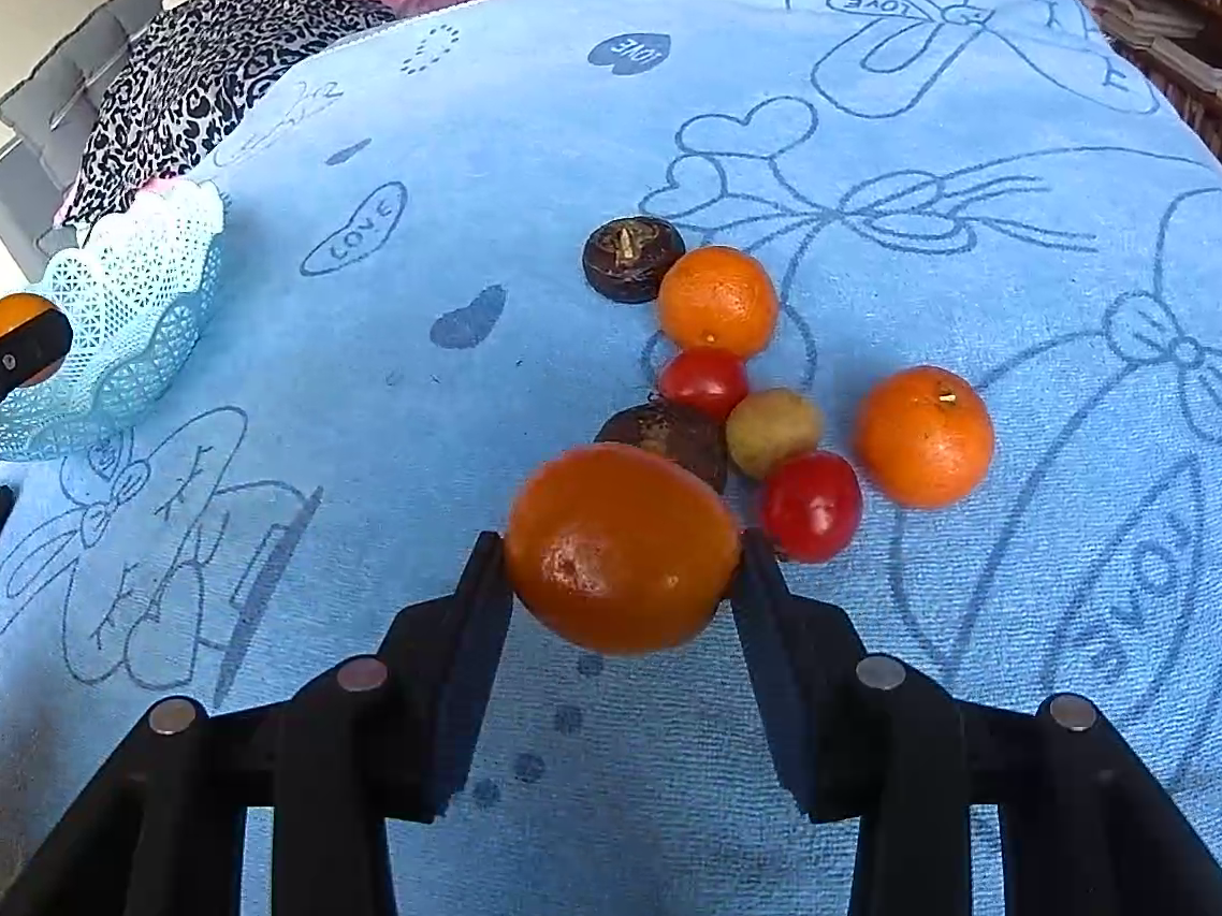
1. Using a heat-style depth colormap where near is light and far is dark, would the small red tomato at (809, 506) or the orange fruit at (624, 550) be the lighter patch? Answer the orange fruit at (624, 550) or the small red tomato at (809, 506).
the orange fruit
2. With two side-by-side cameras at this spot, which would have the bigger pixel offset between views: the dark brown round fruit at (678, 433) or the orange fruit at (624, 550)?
the orange fruit
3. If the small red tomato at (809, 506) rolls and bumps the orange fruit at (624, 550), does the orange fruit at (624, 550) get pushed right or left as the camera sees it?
left
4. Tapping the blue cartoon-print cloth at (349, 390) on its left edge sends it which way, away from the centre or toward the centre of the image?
toward the centre
